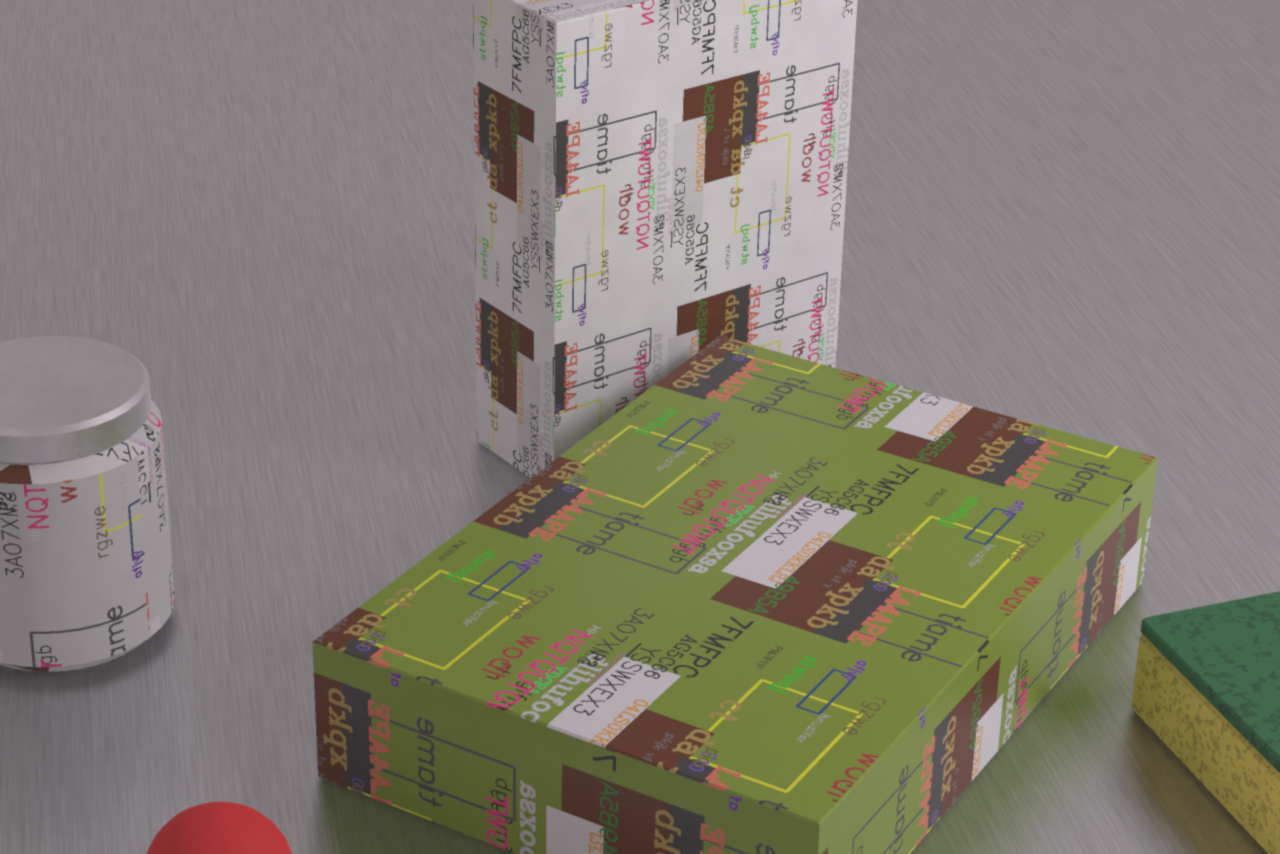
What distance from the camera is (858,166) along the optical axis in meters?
1.512

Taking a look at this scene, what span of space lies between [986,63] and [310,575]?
696mm

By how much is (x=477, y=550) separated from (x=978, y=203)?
533mm

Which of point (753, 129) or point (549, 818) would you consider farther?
point (753, 129)

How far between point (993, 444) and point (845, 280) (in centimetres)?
28.9

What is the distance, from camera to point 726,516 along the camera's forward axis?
1.051m

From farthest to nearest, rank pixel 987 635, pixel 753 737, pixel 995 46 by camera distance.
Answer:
pixel 995 46 → pixel 987 635 → pixel 753 737

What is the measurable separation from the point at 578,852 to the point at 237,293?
0.496 m

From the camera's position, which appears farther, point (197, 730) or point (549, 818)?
point (197, 730)

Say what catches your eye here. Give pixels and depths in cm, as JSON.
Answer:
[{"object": "box", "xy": [738, 620], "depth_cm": 98.5}]

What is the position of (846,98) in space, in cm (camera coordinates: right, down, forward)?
(9.0, -14.3, 119.6)

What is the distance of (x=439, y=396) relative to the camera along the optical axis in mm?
1262

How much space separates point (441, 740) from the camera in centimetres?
95.5

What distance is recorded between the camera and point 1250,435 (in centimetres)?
124.4

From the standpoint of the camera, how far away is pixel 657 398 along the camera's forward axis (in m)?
1.136

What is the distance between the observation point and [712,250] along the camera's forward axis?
1.183 m

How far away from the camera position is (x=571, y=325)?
115.0cm

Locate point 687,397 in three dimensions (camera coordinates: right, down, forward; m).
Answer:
(0.020, -0.012, 1.137)
